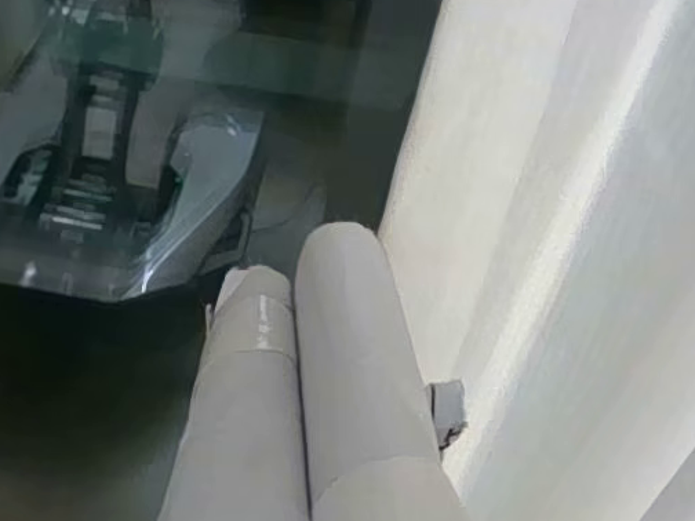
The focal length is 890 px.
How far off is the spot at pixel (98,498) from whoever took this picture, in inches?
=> 36.4 in
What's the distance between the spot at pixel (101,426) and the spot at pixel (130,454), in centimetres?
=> 4.7 cm
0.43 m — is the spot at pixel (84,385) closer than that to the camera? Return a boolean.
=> False
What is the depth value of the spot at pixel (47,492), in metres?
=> 0.923 m
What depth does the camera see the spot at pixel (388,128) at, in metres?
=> 0.635 m
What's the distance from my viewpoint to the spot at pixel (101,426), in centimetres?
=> 85.1 cm
